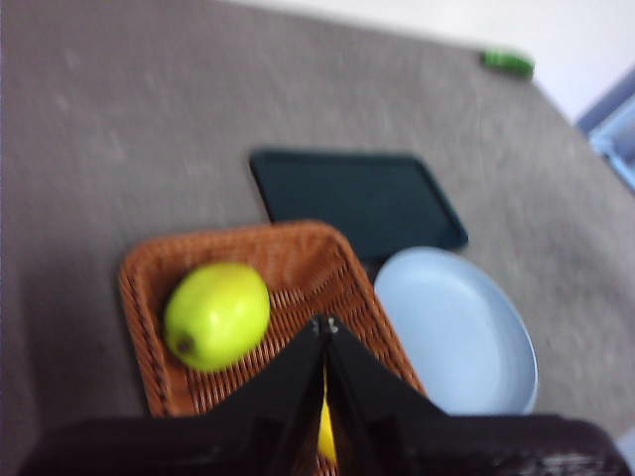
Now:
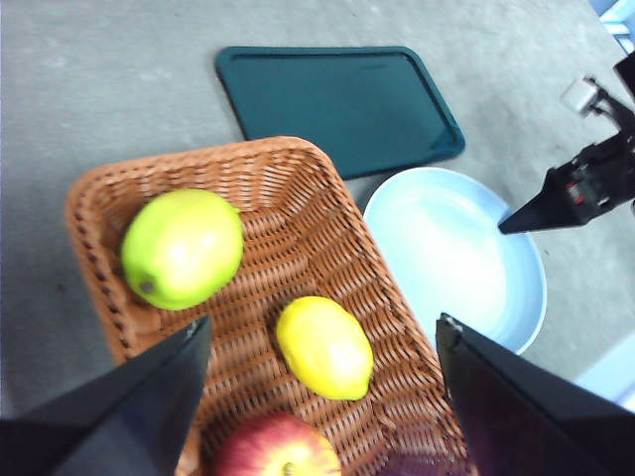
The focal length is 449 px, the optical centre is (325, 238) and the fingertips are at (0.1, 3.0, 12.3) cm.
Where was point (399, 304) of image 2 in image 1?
[410, 377]
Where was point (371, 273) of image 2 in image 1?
[385, 348]
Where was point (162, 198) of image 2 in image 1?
[202, 269]
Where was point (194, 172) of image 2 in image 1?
[230, 248]
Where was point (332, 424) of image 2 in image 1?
out of view
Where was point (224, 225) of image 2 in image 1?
[256, 295]
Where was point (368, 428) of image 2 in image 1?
out of view
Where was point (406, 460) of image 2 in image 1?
out of view
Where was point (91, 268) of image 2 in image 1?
[139, 328]
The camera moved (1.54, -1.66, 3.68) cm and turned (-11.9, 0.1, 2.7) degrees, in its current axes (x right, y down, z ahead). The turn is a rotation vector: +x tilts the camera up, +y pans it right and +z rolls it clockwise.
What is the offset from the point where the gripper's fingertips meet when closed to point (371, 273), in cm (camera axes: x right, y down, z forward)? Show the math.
Same point in image 1: (385, 348)
Lens distortion: small
With the camera's turn undone = (385, 348) rotated by (11.9, -0.1, -2.7) degrees = (385, 250)
Shift in y = 250 - 273 = -23 px
Pixels from centre = 250 - 238 = 12 px
Depth = (focal length * move down - pixels from centre * move ahead) / shift = (449 * (-1.66) - 12 * 3.68) / (-23) = (-745.34 - 44.16) / (-23) = -789.5 / (-23) = 34.3 cm
Right of the camera = (x - centre x) * depth / focal length = (371 - 325) * 34.3 / 449 = 3.5 cm
Down from the camera = (y - centre y) * depth / focal length = (273 - 238) * 34.3 / 449 = 2.7 cm
From the fingertips = (right, down, depth) - fingertips = (3.5, 2.7, 34.3) - (0.1, 3.0, 12.3) = (3.4, -0.3, 22.0) cm
Between the fingers? no
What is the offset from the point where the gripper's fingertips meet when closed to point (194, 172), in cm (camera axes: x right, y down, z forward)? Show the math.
Same point in image 1: (230, 248)
Lens distortion: small
With the camera's turn undone = (230, 248) rotated by (11.9, -0.1, -2.7) degrees = (226, 158)
Shift in x = 226 - 194 = 32 px
Pixels from centre = 226 - 325 = -99 px
Depth = (focal length * move right - pixels from centre * move ahead) / shift = (449 * 1.54 - (-99) * 3.68) / 32 = (691.46 - (-364.32)) / 32 = 1055.78 / 32 = 33.0 cm
Right of the camera: about -9.5 cm
Down from the camera: about -4.9 cm
From the fingertips = (right, down, depth) - fingertips = (-9.5, -4.9, 33.0) - (0.1, 3.0, 12.3) = (-9.6, -7.9, 20.7) cm
Between the fingers? no
